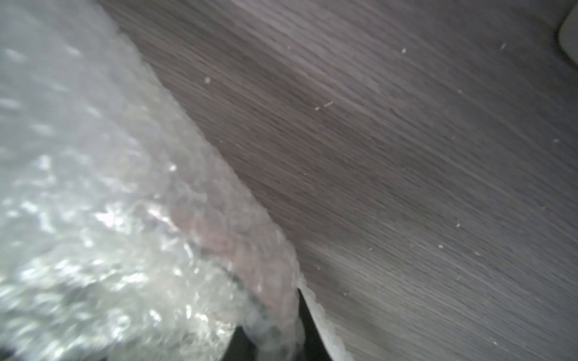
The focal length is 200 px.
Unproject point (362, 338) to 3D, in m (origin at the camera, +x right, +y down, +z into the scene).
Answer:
(0.051, 0.092, 0.127)

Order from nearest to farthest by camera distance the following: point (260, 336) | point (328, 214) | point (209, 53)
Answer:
point (260, 336)
point (209, 53)
point (328, 214)

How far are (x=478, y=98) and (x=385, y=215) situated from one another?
0.212 ft

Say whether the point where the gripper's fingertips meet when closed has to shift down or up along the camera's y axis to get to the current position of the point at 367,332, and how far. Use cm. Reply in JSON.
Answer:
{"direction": "down", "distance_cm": 3.7}

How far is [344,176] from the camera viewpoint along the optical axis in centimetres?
10.3

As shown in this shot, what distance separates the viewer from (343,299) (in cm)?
12.1

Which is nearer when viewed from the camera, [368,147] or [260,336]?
[260,336]

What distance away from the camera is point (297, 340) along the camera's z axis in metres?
0.067

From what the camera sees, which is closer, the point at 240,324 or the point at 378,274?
the point at 240,324

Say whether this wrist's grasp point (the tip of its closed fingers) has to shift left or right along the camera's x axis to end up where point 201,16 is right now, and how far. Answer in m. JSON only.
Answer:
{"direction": "left", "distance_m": 0.033}

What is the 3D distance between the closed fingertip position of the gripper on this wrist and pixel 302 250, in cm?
2.7

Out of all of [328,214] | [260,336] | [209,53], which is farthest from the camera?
[328,214]

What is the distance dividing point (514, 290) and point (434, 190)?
0.247ft

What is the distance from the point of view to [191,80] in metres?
0.089

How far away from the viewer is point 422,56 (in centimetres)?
8.9

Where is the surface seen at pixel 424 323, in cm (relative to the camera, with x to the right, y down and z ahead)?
(8.6, 8.0, 12.1)

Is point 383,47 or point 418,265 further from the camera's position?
point 418,265

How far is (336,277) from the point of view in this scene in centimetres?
11.8

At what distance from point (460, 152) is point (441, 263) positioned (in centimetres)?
5.7

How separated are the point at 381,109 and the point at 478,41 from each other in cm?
4.7

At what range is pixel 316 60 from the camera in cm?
8.8

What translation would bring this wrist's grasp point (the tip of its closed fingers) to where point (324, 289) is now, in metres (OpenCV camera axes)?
(0.025, 0.010, 0.025)

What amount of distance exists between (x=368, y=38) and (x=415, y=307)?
137mm

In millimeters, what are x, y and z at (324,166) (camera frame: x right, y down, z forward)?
(21, -7, 101)

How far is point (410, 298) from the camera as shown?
118mm

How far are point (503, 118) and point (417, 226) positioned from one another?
0.197ft

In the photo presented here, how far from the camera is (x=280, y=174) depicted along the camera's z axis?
102 mm
